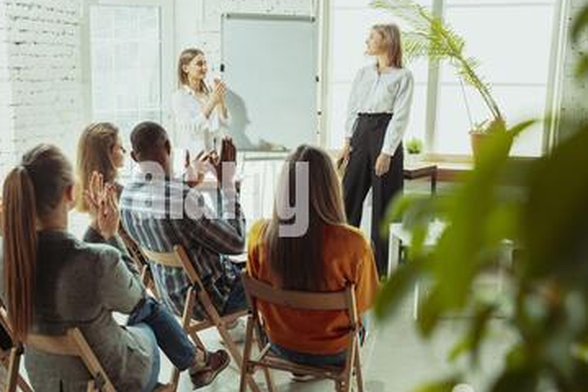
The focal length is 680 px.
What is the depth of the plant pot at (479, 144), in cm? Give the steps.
Edge pixels: (473, 130), (476, 158)
True size ≈ 19.1 cm
Size in the image = √((476 − 473)² + (158 − 130)²) = 28 px
Distance from the camera = focal length × true size ÷ size in the image = 680 × 19.1 ÷ 28 = 463.9 cm
